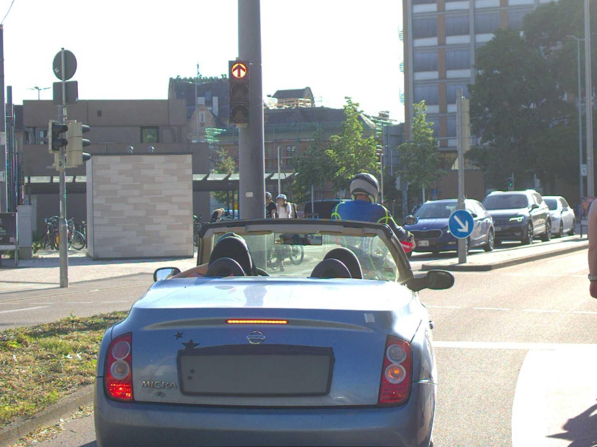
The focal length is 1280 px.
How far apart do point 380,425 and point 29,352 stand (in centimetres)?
640

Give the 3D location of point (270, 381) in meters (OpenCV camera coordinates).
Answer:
(-0.13, 0.72, 5.90)

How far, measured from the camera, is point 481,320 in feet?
52.6

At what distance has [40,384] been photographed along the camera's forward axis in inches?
384

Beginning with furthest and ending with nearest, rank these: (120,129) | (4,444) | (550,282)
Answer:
1. (120,129)
2. (550,282)
3. (4,444)

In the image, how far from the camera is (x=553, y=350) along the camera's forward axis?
42.8 feet

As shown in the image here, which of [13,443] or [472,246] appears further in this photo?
[472,246]

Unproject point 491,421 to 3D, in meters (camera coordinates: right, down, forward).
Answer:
(1.36, 1.38, 9.00)

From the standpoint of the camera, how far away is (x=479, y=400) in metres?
9.80

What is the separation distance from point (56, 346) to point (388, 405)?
21.1 feet

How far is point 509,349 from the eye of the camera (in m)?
13.1

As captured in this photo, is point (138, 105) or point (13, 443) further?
point (138, 105)

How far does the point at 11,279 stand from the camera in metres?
26.2

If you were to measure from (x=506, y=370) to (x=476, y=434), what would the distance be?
10.2 feet

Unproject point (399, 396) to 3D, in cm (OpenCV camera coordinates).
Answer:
(45, 78, 575)

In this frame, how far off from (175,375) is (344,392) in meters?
0.77

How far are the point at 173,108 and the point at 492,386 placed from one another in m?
63.1

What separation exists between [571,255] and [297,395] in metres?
27.0

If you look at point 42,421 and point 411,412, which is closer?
point 411,412

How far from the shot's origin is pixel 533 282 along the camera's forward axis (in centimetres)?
2279

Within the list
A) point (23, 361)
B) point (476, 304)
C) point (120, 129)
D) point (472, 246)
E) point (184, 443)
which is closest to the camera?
point (184, 443)

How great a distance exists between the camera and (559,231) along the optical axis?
40.7 m

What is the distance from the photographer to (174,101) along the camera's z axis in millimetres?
72539
